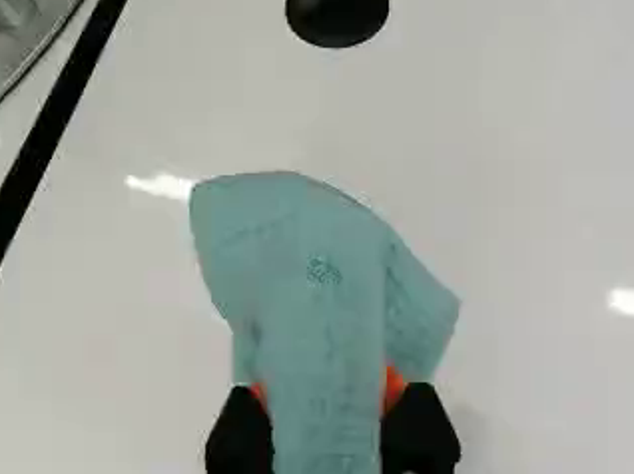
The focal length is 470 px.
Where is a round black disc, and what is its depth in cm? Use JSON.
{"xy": [335, 6], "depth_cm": 40.8}
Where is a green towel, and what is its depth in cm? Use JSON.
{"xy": [327, 301], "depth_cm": 12.5}
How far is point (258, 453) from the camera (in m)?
0.122
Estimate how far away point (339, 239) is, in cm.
13.4
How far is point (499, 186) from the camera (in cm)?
35.3
